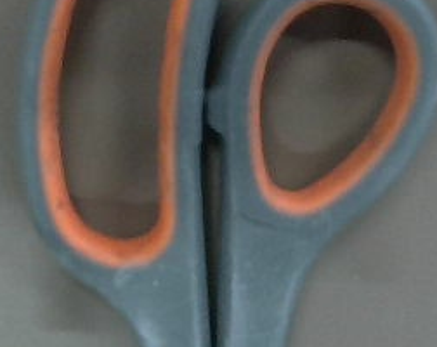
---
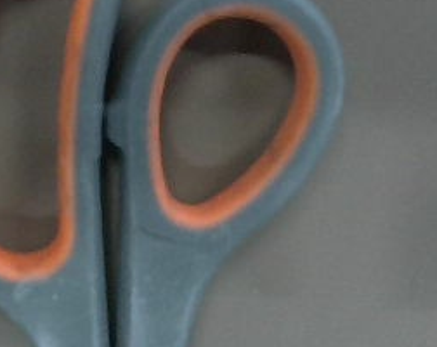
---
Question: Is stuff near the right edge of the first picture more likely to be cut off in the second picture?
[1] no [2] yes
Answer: 1

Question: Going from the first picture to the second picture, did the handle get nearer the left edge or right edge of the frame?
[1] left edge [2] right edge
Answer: 1

